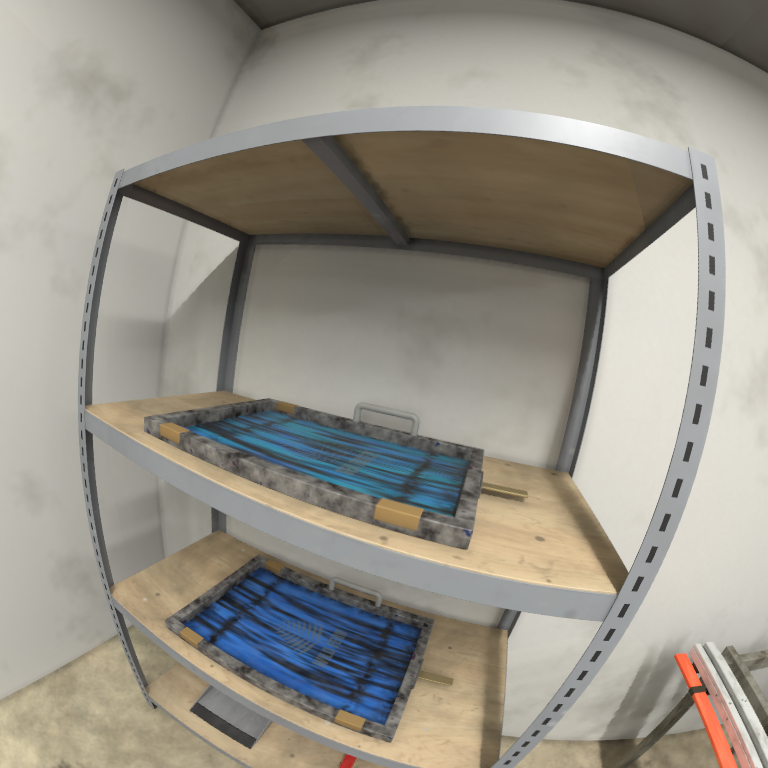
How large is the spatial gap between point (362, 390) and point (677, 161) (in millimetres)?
796

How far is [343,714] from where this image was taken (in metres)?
0.46

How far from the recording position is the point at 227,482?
43.2cm

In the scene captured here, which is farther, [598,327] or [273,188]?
[598,327]

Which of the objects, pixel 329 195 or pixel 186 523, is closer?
pixel 329 195

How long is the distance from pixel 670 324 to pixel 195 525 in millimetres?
1621

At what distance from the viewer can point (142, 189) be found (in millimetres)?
575

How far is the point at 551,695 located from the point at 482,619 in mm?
465

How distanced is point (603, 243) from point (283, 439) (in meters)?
0.73

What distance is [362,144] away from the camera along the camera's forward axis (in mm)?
414

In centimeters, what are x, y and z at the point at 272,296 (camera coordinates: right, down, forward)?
(-31.9, -25.1, 95.7)

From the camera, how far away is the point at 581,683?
28.4 cm

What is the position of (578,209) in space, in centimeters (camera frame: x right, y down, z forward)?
(31.3, -28.1, 46.1)

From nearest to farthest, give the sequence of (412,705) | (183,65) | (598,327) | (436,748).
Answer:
(436,748), (412,705), (598,327), (183,65)

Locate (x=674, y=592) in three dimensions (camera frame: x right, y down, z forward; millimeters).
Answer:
(832, 597, 640)

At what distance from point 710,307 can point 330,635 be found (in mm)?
958

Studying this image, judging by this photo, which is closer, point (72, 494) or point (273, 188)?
point (273, 188)

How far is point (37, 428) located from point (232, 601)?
2.477 ft

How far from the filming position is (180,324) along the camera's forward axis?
108.3cm

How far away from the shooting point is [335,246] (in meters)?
0.89

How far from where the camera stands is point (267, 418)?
0.79 metres

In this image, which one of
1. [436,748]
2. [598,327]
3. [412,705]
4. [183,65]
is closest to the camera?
[436,748]

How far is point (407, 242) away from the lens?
0.81 metres
